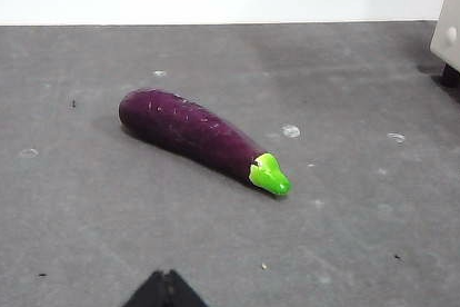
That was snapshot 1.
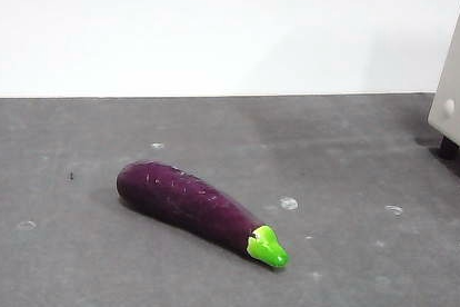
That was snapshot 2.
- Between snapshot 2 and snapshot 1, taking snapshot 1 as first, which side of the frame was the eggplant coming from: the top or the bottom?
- The top.
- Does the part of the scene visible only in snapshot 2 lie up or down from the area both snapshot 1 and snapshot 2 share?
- Up.
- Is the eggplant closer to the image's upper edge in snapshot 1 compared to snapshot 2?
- Yes.
